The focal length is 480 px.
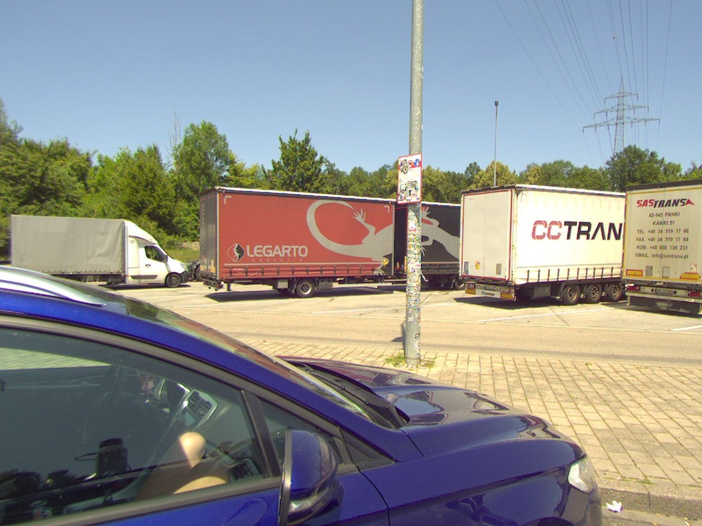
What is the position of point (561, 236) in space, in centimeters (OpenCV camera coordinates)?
(746, -91, 1713)

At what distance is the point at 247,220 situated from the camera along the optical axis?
17.9m

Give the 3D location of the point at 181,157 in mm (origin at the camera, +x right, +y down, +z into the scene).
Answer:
(-14322, -8536, 40777)

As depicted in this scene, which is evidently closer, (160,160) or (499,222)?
(499,222)

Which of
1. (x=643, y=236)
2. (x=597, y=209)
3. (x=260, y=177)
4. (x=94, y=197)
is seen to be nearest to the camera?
(x=643, y=236)

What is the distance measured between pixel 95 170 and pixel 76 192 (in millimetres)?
5940

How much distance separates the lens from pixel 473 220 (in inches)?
679

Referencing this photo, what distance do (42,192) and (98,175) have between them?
720 cm

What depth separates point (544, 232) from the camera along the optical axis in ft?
54.7

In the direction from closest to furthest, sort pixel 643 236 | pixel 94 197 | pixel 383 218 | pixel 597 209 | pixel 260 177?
pixel 643 236
pixel 597 209
pixel 383 218
pixel 94 197
pixel 260 177

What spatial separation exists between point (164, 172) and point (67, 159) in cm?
817

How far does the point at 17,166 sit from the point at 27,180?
7.62ft

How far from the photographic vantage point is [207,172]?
4073 centimetres

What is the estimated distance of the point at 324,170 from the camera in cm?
4786

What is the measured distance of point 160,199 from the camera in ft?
122

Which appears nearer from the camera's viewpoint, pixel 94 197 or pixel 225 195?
pixel 225 195

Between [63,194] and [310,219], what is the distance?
28.4m

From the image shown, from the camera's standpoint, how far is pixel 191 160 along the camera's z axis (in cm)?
4026

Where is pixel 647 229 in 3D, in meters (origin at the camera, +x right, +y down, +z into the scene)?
(9.59, -1.05, 15.61)

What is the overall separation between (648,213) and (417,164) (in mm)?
12689

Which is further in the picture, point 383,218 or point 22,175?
point 22,175

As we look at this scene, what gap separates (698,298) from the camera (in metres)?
19.0

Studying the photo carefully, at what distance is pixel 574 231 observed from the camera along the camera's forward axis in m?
17.2
